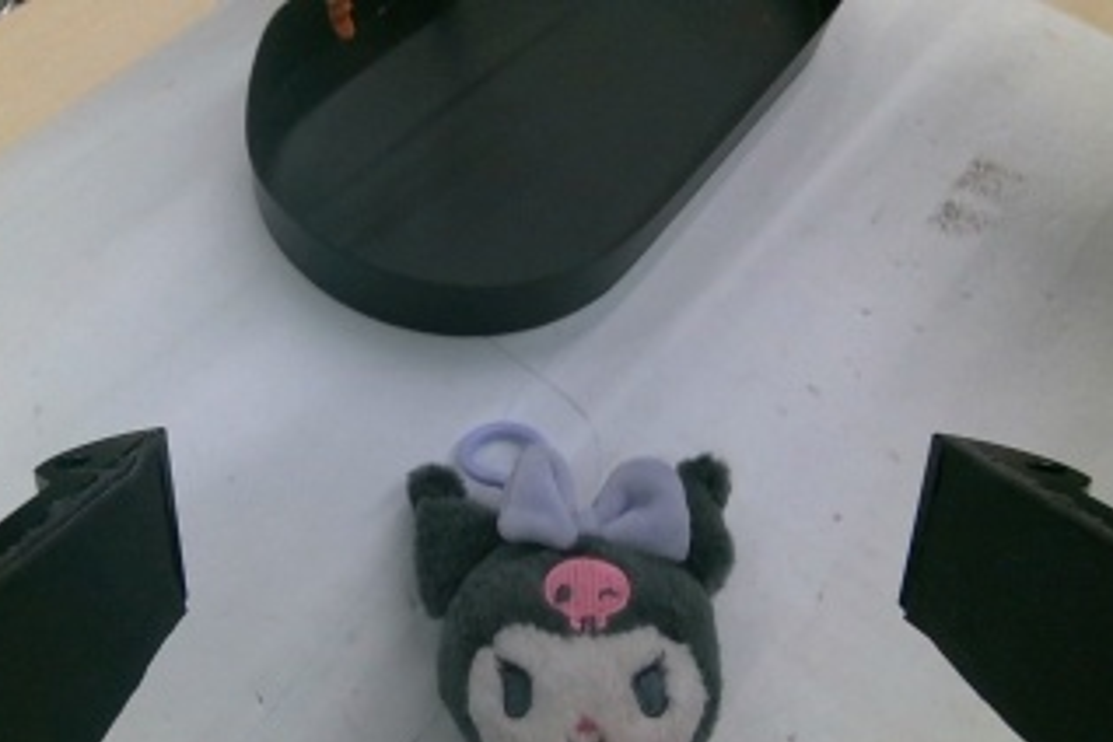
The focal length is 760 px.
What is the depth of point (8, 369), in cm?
23.5
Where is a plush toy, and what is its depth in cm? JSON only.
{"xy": [572, 586], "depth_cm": 17.1}
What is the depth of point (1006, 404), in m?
0.259
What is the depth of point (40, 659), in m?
0.065
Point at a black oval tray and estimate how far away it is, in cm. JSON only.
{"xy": [488, 141], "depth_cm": 29.0}
